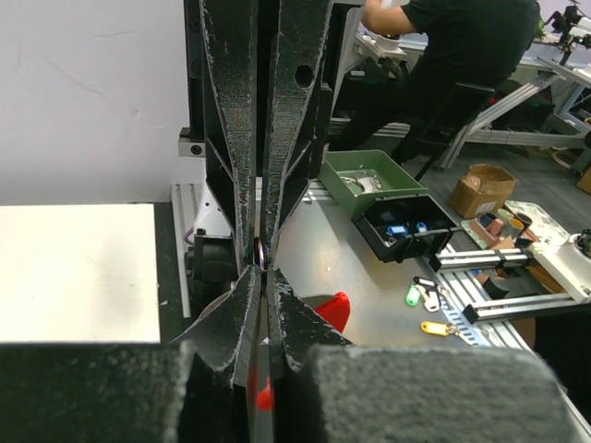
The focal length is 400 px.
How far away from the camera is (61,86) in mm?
651

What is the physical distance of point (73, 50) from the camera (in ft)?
2.043

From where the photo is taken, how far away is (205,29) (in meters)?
0.157

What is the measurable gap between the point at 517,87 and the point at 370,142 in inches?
45.15

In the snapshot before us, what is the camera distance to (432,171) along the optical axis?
2.865 m

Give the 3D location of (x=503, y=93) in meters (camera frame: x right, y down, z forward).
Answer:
(1.441, -0.888, 2.860)

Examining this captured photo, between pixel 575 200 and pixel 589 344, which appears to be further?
pixel 575 200

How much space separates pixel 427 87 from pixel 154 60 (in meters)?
1.405

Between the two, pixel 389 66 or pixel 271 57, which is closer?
pixel 271 57

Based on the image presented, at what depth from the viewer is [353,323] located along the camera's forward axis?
2.226ft

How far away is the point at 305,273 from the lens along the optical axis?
74.0 cm

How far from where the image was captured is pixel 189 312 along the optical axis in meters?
0.622

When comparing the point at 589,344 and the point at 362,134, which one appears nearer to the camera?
the point at 589,344

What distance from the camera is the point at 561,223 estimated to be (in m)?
2.770

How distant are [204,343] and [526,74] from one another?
3.439 metres

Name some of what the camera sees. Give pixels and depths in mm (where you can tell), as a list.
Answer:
- red strip (333, 309)
- black box (405, 226)
- green tray (372, 180): 1026 mm

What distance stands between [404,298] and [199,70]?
65.2 cm

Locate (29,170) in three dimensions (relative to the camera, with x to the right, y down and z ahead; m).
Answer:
(-0.508, -0.098, 0.727)
